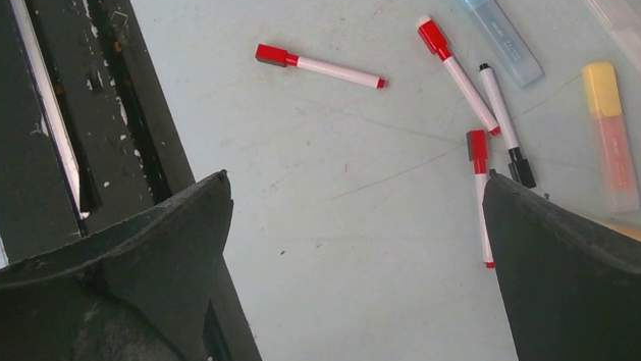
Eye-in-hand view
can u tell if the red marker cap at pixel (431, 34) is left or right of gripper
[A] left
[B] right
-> B
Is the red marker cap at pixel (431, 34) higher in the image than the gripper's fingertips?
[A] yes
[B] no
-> A
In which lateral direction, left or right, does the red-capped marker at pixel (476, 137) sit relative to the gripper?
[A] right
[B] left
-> A
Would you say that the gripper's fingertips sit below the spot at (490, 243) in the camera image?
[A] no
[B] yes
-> A
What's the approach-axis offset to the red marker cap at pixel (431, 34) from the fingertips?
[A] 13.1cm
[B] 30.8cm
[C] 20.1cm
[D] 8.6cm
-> C
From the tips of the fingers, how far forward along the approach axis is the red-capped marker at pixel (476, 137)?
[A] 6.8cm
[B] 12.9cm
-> B
